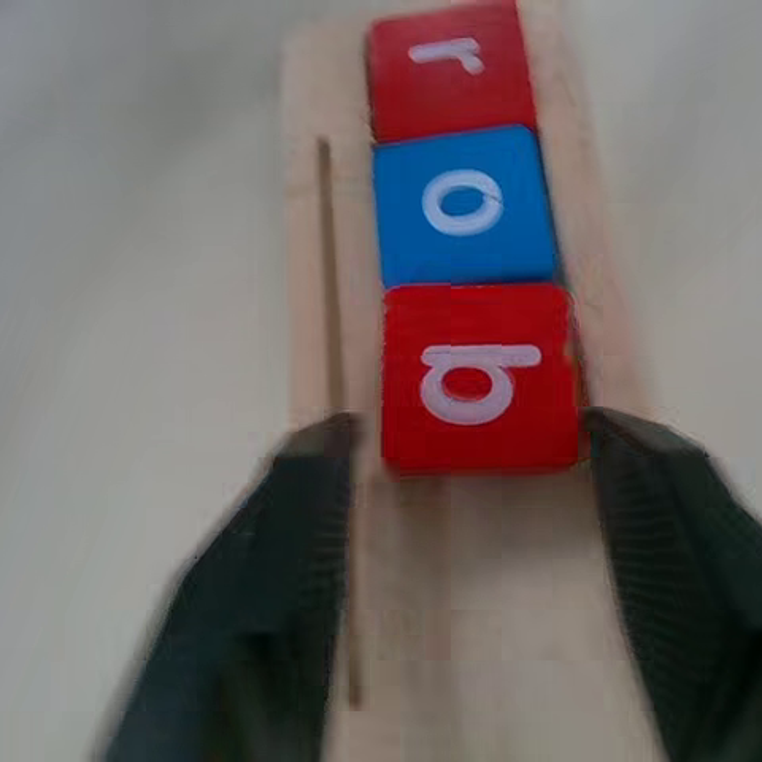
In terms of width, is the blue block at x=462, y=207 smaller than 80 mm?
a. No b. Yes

b. Yes

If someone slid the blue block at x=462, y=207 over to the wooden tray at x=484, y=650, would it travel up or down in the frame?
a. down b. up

a. down

